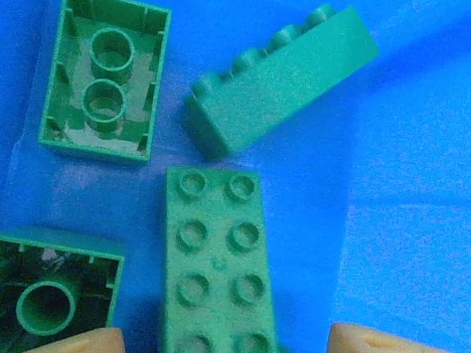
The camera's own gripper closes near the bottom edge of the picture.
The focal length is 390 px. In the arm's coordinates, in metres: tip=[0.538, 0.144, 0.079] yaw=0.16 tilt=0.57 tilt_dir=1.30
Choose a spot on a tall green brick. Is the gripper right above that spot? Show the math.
Tall green brick: pixel (219, 322)
Where the gripper would land: (211, 328)
Gap right in the picture: about 0.003 m
Gap up in the picture: about 0.001 m
Picture right, in the arm's axes = (cos(yaw), sin(yaw)) = (cos(0.16), sin(0.16)) = (0.987, 0.159)
Picture up, in the arm's axes = (-sin(yaw), cos(yaw)) = (-0.159, 0.987)
Move = gap right * picture right + gap up * picture up = 0.003 * (0.987, 0.159) + 0.001 * (-0.159, 0.987) = (0.003, 0.001) m
Target = tip + move = (0.538, 0.144) + (0.003, 0.001) = (0.541, 0.145) m
Length of the move = sqrt(0.003^2 + 0.001^2) = 0.003 m
Lined up (within 0.02 m)? 0.003 < 0.02, so yes
